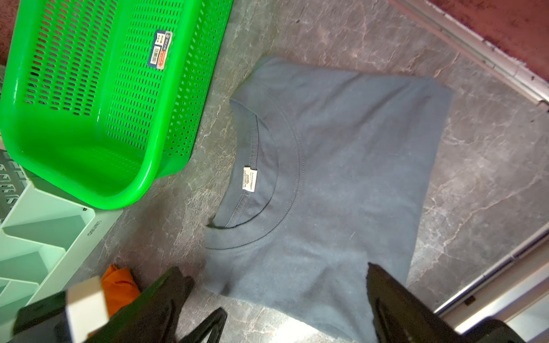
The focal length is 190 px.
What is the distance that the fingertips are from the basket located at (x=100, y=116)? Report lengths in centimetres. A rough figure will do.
approximately 40cm
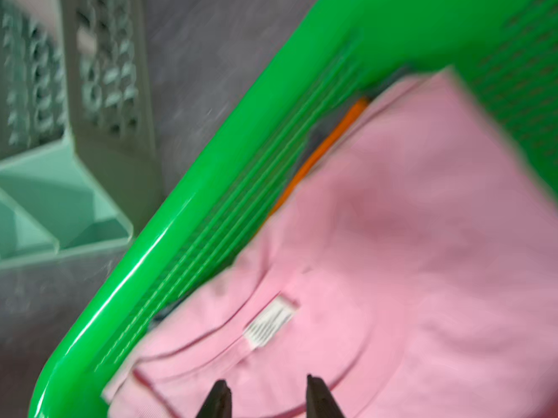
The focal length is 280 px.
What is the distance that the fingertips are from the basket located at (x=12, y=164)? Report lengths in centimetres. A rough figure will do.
approximately 24cm
